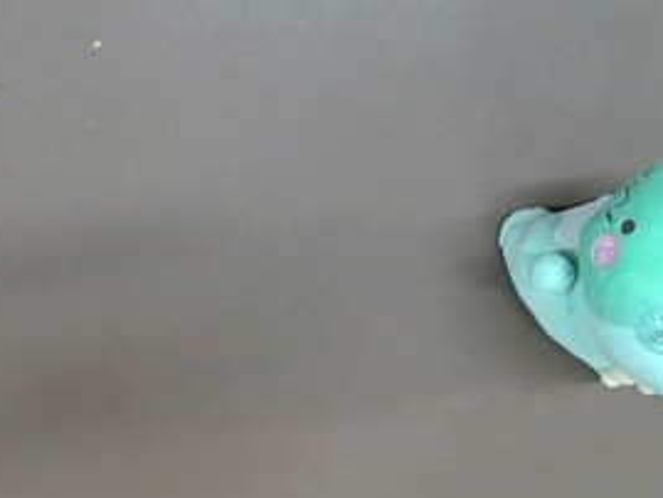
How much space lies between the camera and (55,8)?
23.21 inches

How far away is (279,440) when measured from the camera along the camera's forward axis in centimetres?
66.0

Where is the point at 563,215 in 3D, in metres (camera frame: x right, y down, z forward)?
(0.135, -0.019, 0.592)

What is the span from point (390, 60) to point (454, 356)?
0.202 m

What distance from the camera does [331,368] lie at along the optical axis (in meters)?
0.655

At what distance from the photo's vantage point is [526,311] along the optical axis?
663 millimetres

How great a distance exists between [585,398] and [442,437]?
0.329 ft

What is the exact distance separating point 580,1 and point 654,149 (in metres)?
0.107

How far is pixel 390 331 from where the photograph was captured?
0.655 meters

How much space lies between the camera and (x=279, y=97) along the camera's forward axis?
617 mm

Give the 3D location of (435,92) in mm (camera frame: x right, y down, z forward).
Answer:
(64, -100, 629)

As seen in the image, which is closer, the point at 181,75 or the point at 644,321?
the point at 644,321

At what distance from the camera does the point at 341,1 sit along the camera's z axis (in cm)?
61.1

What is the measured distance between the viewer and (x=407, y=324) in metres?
0.655

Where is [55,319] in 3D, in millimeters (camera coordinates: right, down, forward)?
(-186, 47, 626)

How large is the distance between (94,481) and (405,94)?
1.107ft

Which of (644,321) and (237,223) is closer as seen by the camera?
(644,321)

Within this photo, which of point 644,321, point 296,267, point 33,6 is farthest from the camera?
point 296,267

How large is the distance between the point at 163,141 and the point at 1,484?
0.268 m

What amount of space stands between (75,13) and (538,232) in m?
0.317

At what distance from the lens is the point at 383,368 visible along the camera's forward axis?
0.659 metres

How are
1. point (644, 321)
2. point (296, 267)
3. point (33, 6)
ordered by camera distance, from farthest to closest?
point (296, 267) → point (33, 6) → point (644, 321)

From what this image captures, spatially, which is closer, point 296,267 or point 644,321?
point 644,321
